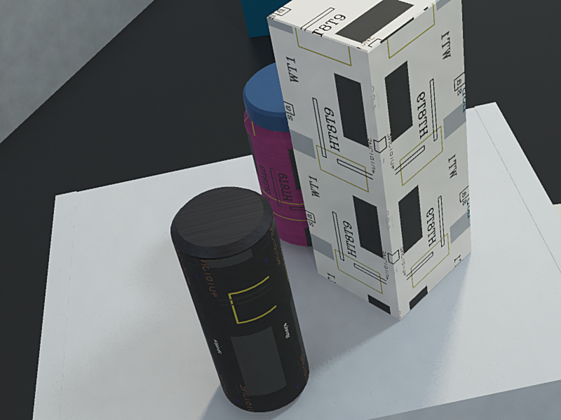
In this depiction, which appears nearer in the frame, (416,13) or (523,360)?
(416,13)

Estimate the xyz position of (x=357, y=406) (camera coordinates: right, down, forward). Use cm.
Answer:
(4.4, 11.3, 51.6)

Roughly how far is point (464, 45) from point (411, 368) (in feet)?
9.751

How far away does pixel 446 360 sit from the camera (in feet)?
1.739

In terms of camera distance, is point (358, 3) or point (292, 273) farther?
point (292, 273)

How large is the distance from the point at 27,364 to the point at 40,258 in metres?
0.434

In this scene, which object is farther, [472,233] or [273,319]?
[472,233]

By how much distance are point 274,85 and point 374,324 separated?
0.163 meters

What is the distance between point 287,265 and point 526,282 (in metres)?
0.157

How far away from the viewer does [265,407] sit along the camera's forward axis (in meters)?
0.516

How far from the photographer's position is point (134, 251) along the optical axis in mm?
648

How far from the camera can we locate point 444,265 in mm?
572

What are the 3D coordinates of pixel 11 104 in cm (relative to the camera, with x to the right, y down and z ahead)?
(-101.2, -39.7, 339.5)

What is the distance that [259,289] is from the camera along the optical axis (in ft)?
1.502

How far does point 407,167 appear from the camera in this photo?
49.6 cm

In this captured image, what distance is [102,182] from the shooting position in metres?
3.091

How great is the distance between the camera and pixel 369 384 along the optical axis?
0.526 metres

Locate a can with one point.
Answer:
(242,296)
